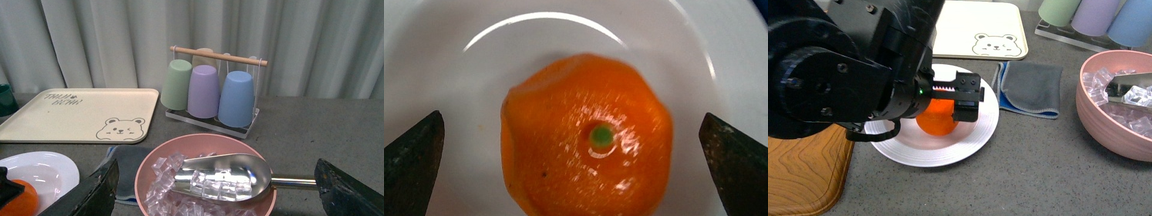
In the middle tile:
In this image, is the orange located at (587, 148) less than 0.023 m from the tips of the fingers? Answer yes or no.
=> yes
